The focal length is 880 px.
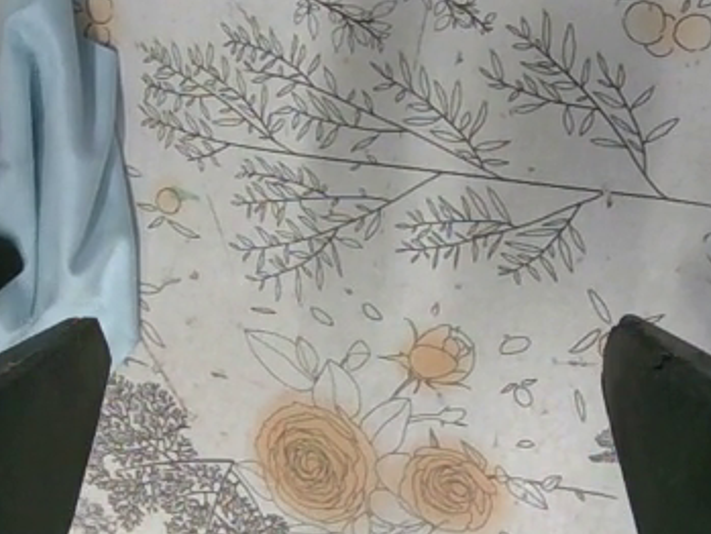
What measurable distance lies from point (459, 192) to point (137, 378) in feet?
0.42

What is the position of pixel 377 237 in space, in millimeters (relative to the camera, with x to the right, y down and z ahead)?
(6, -8, 234)

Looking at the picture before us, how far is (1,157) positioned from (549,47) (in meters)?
0.17

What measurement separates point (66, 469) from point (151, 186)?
0.14 meters

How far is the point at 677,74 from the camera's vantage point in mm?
191

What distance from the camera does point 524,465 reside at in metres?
0.23

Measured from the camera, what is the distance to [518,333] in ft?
0.74

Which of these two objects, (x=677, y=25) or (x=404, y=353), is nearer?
(x=677, y=25)

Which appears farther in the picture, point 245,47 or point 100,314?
point 100,314

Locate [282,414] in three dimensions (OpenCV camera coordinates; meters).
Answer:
(-0.022, 0.044, 0.264)

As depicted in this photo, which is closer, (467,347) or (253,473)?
(467,347)

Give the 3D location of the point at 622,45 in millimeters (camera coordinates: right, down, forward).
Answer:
(59, -49, 194)

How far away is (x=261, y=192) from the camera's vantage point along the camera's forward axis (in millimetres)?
245

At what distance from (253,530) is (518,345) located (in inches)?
4.42

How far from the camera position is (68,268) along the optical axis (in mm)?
260

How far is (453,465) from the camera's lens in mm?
244

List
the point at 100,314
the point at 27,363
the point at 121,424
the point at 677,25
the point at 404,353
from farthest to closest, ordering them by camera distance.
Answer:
1. the point at 121,424
2. the point at 100,314
3. the point at 404,353
4. the point at 677,25
5. the point at 27,363

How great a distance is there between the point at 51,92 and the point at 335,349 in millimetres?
108

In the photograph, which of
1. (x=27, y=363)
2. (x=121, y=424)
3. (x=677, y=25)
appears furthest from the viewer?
(x=121, y=424)

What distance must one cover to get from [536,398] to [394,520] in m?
0.06

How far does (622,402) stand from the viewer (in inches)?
5.55

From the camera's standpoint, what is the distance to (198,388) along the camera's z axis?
0.27 metres

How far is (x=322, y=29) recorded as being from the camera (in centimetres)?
22.3
